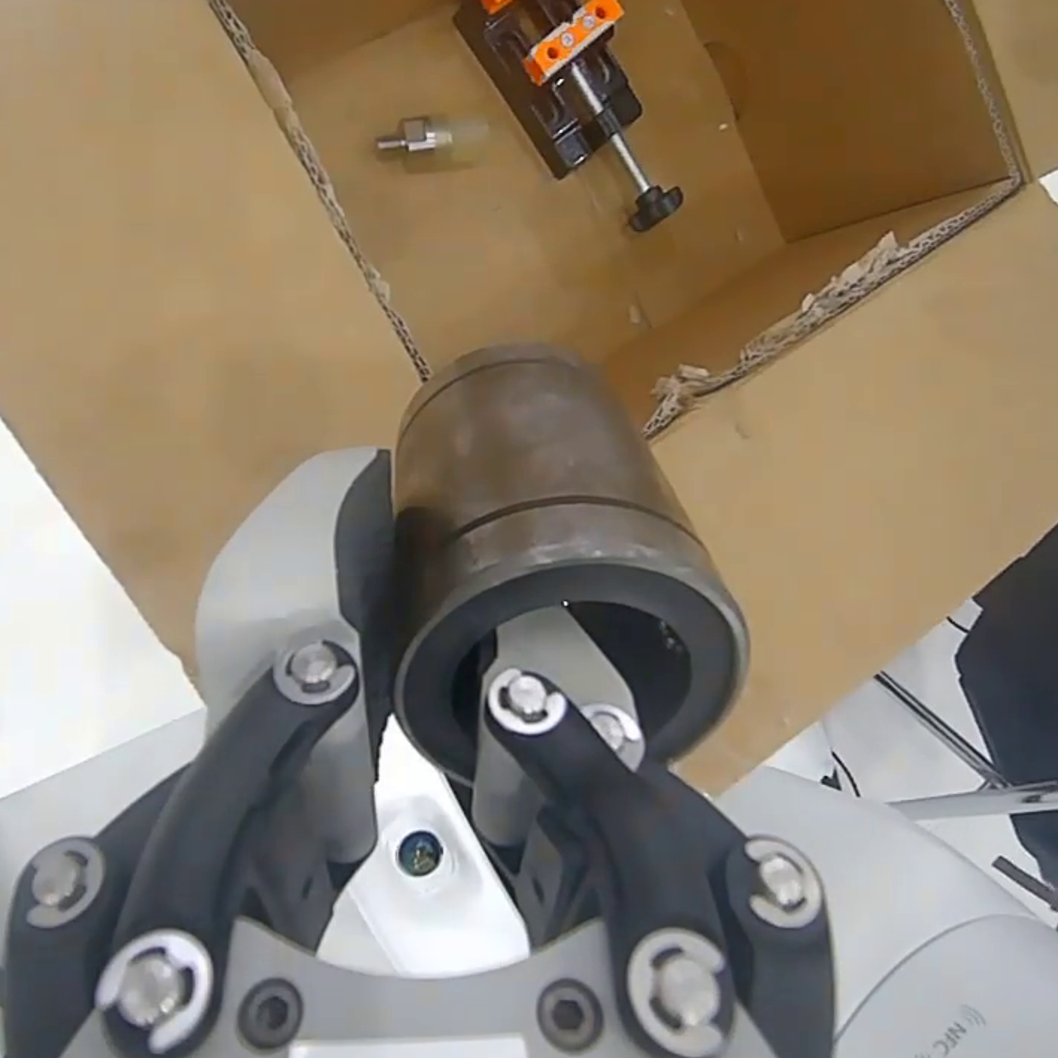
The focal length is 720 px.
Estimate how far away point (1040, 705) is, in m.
0.748
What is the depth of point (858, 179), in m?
0.390
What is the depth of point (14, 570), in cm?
37.4
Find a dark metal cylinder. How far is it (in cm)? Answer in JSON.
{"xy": [530, 497], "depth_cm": 10.8}
